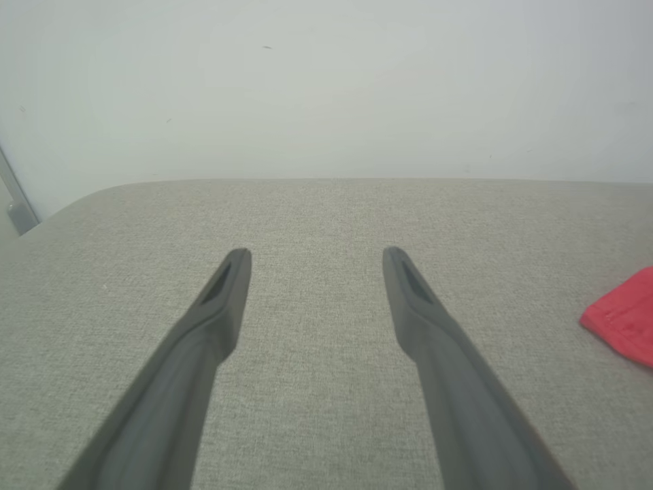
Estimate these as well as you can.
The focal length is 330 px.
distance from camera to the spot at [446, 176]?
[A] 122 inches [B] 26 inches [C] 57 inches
[B] 26 inches
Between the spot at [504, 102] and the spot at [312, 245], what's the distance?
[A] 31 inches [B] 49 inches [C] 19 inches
[C] 19 inches
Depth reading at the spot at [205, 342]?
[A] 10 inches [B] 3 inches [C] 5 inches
[B] 3 inches
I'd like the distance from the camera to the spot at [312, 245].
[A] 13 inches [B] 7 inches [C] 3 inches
[A] 13 inches
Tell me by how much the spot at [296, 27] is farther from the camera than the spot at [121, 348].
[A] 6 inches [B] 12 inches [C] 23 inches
[B] 12 inches
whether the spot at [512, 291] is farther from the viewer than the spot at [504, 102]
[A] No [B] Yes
[A] No
